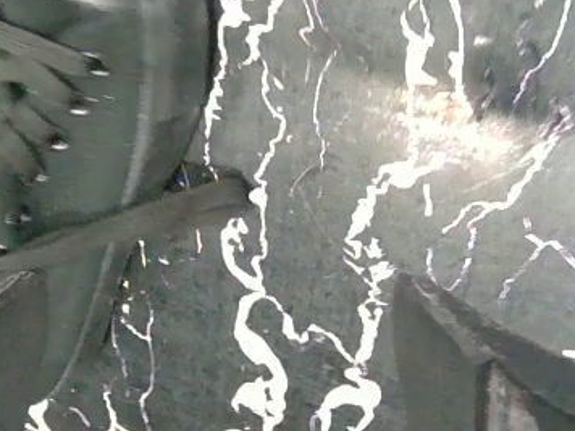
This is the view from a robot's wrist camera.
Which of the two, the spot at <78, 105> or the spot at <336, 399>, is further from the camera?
the spot at <336, 399>
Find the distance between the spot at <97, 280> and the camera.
0.275 m
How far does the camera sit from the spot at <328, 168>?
0.251 m
